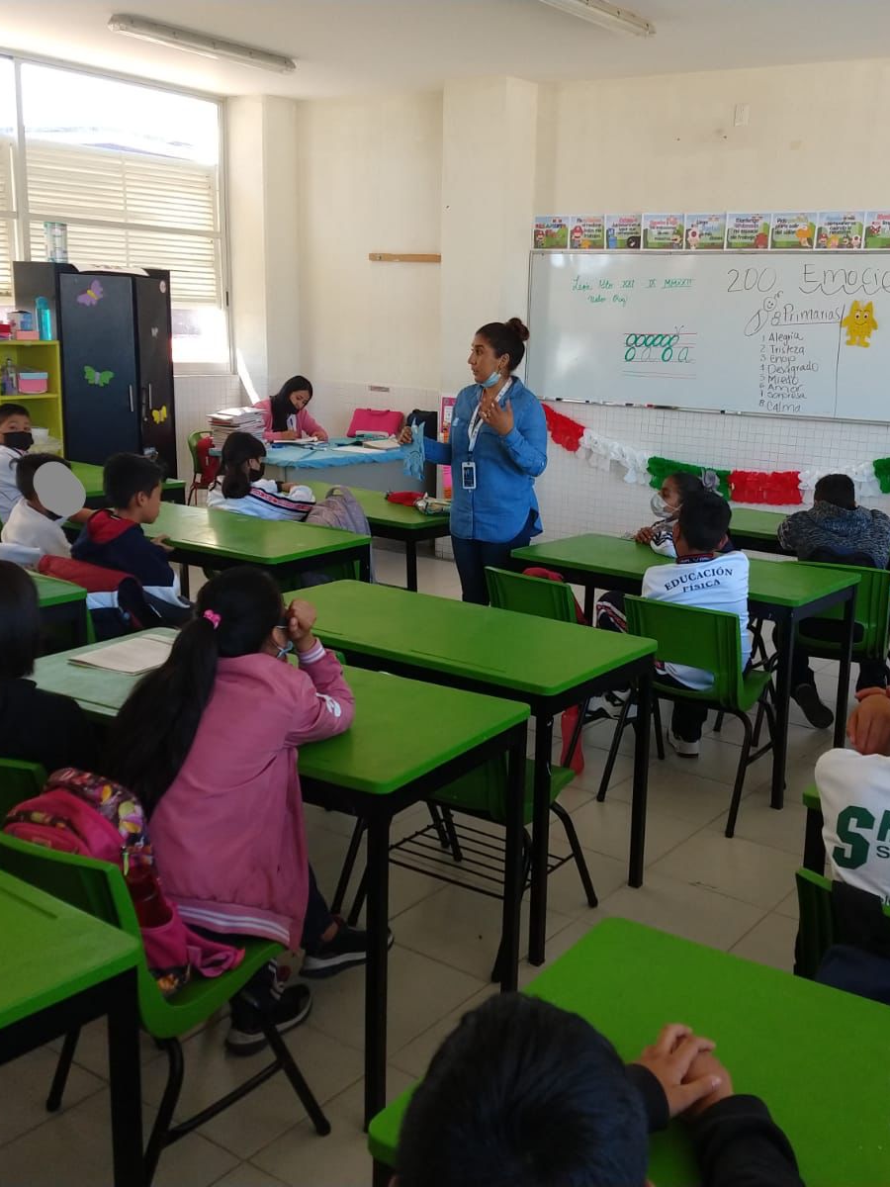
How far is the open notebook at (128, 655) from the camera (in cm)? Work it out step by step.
Edges: (70, 662), (175, 637)
Actual size ~ 24.7 cm
Apparent size = sqrt((175 - 70)**2 + (662 - 637)**2) = 108 px
Focal length ~ 1140 px
Distance = focal length * actual size / apparent size = 1140 * 24.7 / 108 = 260.7 cm
